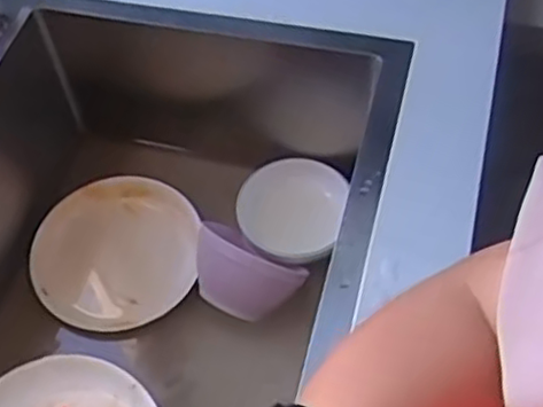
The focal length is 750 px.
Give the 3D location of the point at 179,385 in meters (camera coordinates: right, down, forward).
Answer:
(-0.089, 0.175, 0.721)

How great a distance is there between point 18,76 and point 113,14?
0.148 m

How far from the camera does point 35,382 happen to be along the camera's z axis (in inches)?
26.05

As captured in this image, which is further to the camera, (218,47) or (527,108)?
(527,108)

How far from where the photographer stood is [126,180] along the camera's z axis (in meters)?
0.827

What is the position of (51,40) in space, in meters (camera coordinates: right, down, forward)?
(-0.232, -0.171, 0.772)

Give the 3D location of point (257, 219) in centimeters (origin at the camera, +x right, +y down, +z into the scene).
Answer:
(-1.4, 1.6, 76.2)

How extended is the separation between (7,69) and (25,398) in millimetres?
362

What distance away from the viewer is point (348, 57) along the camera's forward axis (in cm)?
69.2

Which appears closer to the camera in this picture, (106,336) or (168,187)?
(106,336)

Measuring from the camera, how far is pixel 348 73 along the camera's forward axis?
0.712m

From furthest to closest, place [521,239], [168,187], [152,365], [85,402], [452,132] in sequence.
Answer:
[452,132] → [168,187] → [152,365] → [85,402] → [521,239]

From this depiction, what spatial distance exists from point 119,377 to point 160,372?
0.072 meters

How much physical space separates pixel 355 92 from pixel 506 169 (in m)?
0.220

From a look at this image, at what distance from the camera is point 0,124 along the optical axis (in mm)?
863

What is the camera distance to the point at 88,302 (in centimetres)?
75.5

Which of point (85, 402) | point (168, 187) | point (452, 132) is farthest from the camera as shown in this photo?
point (452, 132)

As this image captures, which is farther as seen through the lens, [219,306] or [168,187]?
[168,187]

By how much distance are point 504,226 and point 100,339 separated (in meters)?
0.462

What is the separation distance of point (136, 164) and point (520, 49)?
1.467 ft

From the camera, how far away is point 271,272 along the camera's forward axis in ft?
2.304

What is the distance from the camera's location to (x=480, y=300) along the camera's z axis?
33.4 cm

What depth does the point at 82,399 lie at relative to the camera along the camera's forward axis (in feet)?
2.179
